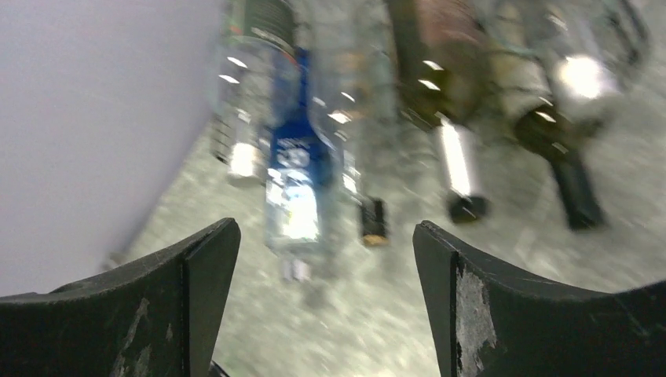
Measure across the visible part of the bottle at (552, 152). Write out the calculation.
Actual span ≈ 18.8 cm
Endpoints: (495, 25), (587, 228)
Span in the image = √((587 − 495)² + (228 − 25)²) = 223 px
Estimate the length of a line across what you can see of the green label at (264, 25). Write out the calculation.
Actual span ≈ 6.6 cm
Endpoints: (230, 22), (294, 28)
Span in the image = √((294 − 230)² + (28 − 22)²) = 64 px
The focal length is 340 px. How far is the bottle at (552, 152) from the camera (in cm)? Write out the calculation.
Depth = focal length × actual span ÷ span in the image = 340 × 18.8 ÷ 223 = 28.7 cm
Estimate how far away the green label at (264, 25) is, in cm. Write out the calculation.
Depth = focal length × actual span ÷ span in the image = 340 × 6.6 ÷ 64 = 35.1 cm
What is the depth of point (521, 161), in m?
0.380
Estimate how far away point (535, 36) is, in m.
0.253
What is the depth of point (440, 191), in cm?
40.1
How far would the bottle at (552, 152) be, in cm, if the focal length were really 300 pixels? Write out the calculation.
Depth = focal length × actual span ÷ span in the image = 300 × 18.8 ÷ 223 = 25.3 cm
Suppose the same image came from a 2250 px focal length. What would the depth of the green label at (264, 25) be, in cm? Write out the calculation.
Depth = focal length × actual span ÷ span in the image = 2250 × 6.6 ÷ 64 = 232.0 cm
